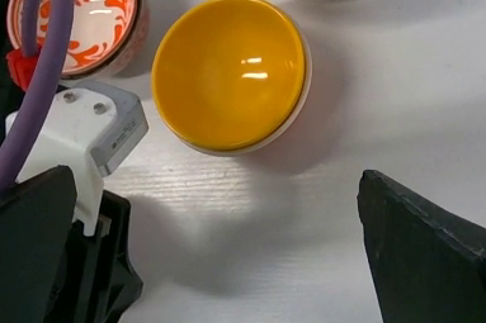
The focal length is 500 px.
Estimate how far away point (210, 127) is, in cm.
36.2
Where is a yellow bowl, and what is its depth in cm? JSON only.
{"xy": [230, 71], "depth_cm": 38.2}
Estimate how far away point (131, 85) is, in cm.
45.3
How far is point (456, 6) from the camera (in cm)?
36.2
